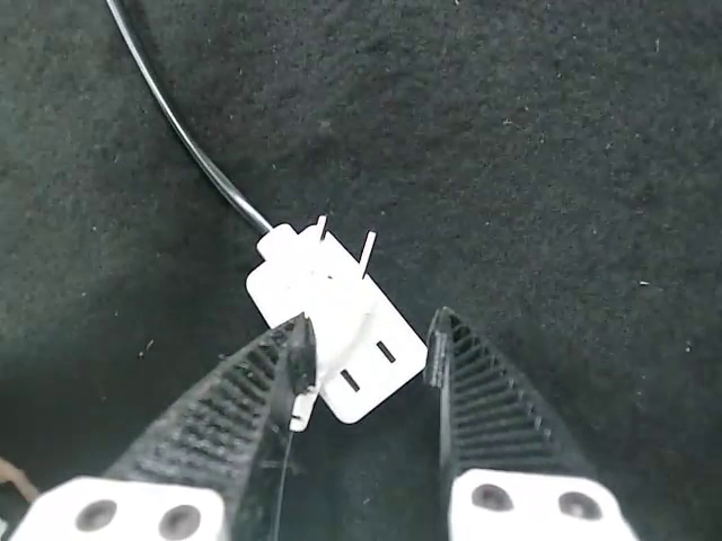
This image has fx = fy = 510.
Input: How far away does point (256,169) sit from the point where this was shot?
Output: Roughly 0.163 meters
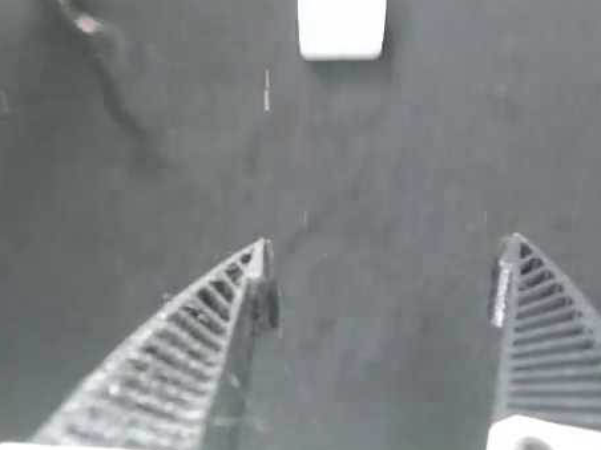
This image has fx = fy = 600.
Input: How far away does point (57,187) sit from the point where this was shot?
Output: Roughly 0.200 meters
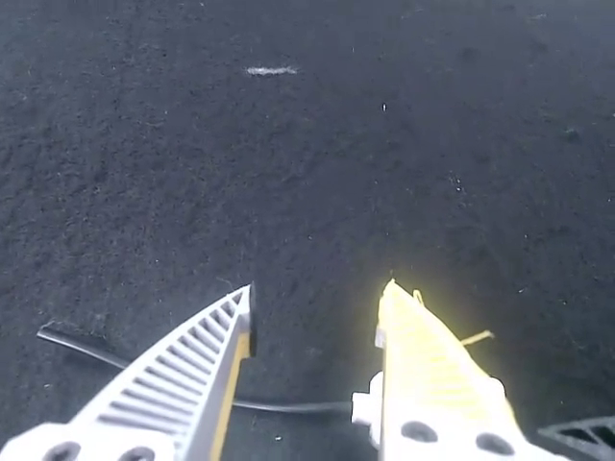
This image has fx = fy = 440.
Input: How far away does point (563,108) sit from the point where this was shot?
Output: Roughly 0.277 meters
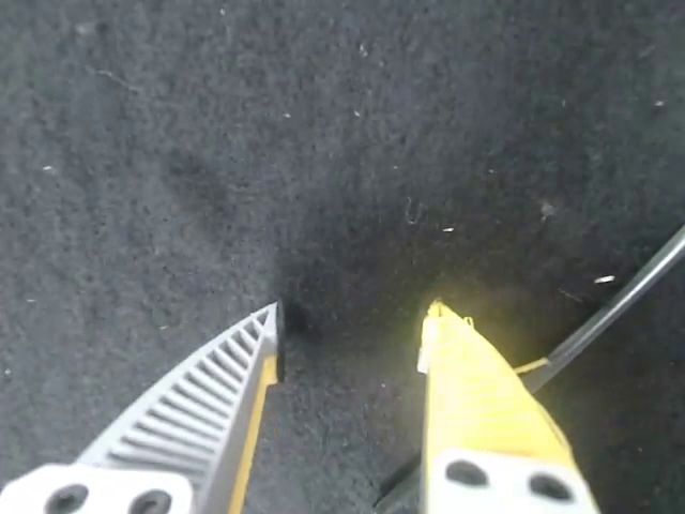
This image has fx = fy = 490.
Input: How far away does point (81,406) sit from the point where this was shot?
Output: Roughly 0.132 meters
